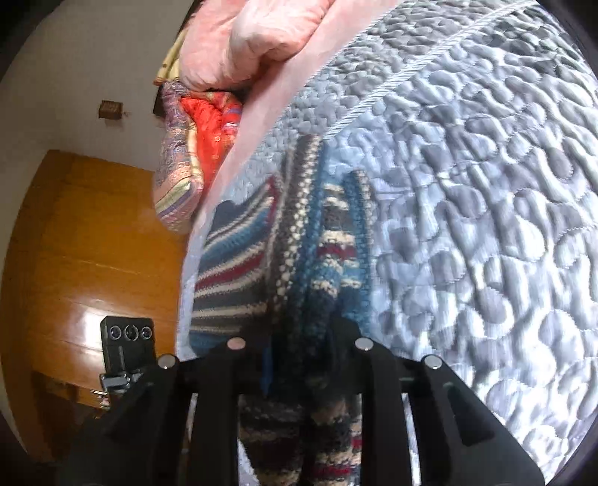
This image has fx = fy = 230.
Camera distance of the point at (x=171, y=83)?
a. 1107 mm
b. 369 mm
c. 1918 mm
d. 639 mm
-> d. 639 mm
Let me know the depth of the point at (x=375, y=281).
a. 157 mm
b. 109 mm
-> a. 157 mm
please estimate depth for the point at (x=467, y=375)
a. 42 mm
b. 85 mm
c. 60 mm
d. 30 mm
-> b. 85 mm
